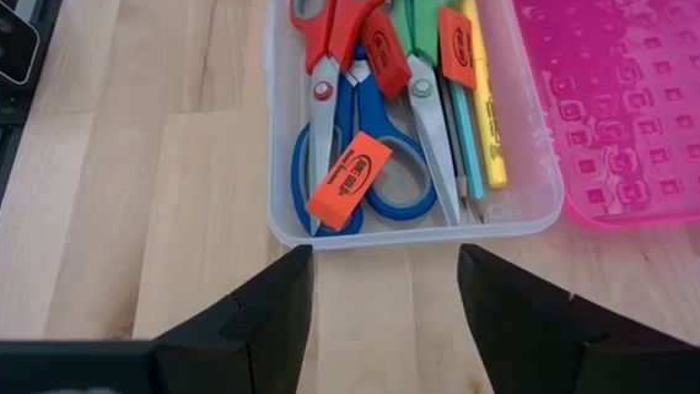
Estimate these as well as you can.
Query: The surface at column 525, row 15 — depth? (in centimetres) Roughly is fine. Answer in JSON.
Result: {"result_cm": 24}
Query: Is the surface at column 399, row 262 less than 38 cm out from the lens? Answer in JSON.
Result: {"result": true}
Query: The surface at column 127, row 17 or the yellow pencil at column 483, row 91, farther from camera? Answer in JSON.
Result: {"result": "surface at column 127, row 17"}
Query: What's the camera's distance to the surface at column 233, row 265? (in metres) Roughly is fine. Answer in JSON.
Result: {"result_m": 0.21}
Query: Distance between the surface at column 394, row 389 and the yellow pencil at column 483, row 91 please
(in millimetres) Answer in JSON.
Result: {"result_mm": 160}
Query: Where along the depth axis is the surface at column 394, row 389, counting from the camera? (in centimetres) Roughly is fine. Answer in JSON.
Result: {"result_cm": 18}
